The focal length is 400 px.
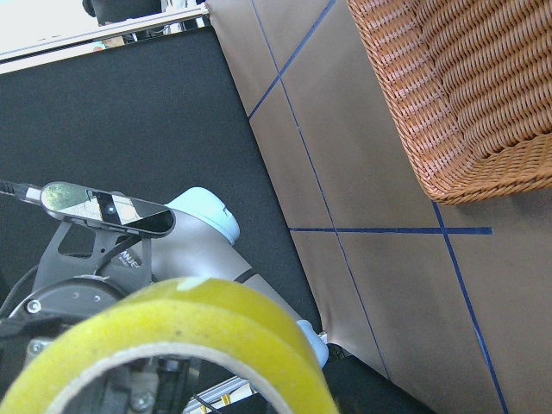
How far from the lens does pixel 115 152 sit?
1259 millimetres

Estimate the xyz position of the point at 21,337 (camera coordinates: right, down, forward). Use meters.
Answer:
(-0.154, 0.080, 0.240)

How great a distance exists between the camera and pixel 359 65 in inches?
25.30

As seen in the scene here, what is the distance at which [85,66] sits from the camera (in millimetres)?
1244

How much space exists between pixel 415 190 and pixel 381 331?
0.450 metres

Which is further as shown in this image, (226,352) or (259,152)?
(259,152)

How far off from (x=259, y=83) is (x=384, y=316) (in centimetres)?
69.7

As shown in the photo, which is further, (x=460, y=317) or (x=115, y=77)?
(x=115, y=77)

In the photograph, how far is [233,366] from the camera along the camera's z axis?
0.108 metres

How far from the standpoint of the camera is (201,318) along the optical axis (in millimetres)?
108

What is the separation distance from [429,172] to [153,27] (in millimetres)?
1113

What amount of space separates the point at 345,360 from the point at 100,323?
3.858 feet

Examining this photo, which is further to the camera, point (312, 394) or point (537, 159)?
point (537, 159)

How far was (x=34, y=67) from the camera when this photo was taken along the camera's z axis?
121.0 centimetres

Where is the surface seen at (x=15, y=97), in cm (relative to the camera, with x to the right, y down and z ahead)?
(-78.9, -32.5, 119.7)

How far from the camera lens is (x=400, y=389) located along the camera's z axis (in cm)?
95.0

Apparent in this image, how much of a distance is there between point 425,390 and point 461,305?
12.43 inches

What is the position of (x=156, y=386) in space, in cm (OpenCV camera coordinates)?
(-6.0, 9.0, 19.9)

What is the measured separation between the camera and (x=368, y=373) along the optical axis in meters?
1.063

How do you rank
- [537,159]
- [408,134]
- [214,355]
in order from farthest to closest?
[408,134], [537,159], [214,355]

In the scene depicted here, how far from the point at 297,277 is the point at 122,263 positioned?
1090 millimetres

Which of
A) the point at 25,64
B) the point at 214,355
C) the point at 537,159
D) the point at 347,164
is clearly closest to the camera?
the point at 214,355

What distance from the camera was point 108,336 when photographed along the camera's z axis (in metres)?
0.108
